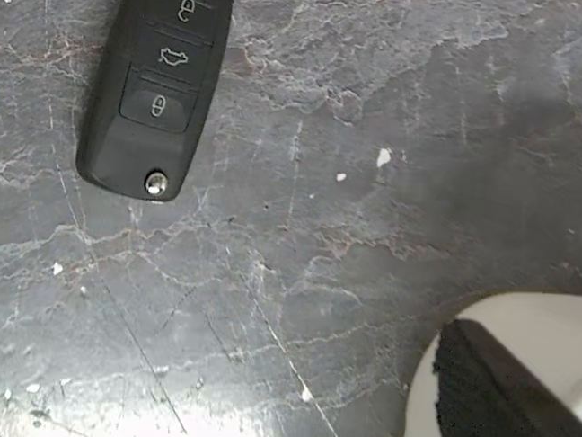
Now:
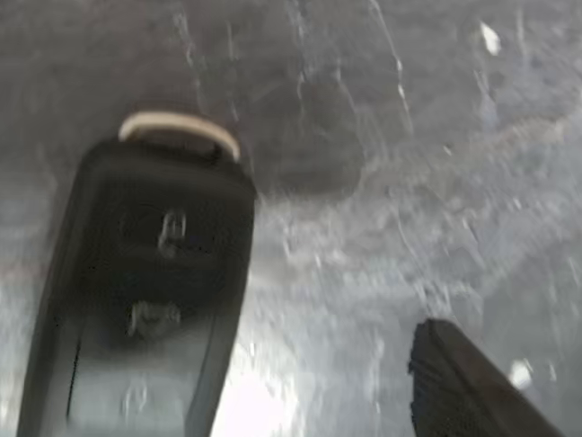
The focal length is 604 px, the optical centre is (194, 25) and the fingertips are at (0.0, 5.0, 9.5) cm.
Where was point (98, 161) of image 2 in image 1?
out of view
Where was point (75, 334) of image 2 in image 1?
[128, 60]
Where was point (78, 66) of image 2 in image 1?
out of view
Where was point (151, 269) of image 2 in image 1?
[173, 28]
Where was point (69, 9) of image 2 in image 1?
out of view
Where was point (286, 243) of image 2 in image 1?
[246, 50]
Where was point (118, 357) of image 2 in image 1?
[150, 77]
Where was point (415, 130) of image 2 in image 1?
out of view
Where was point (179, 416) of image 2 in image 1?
[181, 124]
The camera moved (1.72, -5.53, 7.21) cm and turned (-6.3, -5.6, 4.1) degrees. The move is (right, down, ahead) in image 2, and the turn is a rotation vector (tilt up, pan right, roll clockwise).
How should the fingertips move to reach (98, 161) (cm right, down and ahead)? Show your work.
Match in image 1: out of view, so can't triangulate
Depth by eye ≈ 9.9 cm
Right of the camera = (x - centre x) · depth / focal length = (98 - 194) · 9.9 / 604 = -1.6 cm
Down from the camera = (y - centre y) · depth / focal length = (161 - 25) · 9.9 / 604 = 2.2 cm
Offset = (right, down, depth) - fingertips = (-1.6, 2.2, 9.9) - (0.0, 5.0, 9.5) = (-1.6, -2.8, 0.4) cm
Between the fingers? no
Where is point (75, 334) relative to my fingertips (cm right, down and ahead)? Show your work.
Match in image 1: (128, 60)
Lens distortion: small
With the camera's turn undone = (128, 60) rotated by (6.3, 5.6, -4.1) degrees = (188, -4)
Parallax in y = -4 - 334 = -338 px
Pixels from centre = -4 - 25 = -29 px
Depth = (focal length · move down - pixels from centre · move ahead) / parallax = (604 · (-5.53) - (-29) · 7.21) / (-338) = (-3340.12 - (-209.09)) / (-338) = -3131.03 / (-338) = 9.3 cm
Right of the camera ≈ -1.8 cm
Down from the camera ≈ 4.4 cm
Offset = (right, down, depth) - fingertips = (-1.8, 4.4, 9.3) - (0.0, 5.0, 9.5) = (-1.8, -0.6, -0.2) cm
Between the fingers? yes
